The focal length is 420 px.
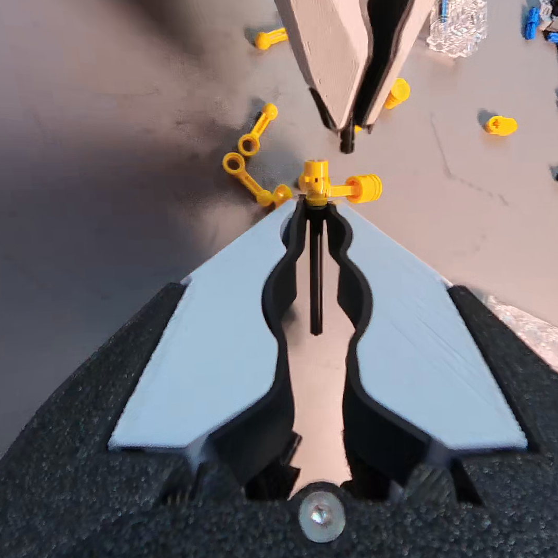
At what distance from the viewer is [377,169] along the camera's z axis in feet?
0.56

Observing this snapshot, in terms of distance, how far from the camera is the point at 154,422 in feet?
0.23

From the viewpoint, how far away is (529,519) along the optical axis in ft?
0.18

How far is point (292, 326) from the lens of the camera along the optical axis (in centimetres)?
16.0

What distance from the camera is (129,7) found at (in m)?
0.14

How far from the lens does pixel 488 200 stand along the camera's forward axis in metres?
0.19

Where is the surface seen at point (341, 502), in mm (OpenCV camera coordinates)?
(9, 28, 55)

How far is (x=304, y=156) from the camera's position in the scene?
16.1 centimetres

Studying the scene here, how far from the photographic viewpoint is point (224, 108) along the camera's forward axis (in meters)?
0.15

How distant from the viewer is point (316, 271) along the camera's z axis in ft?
0.47
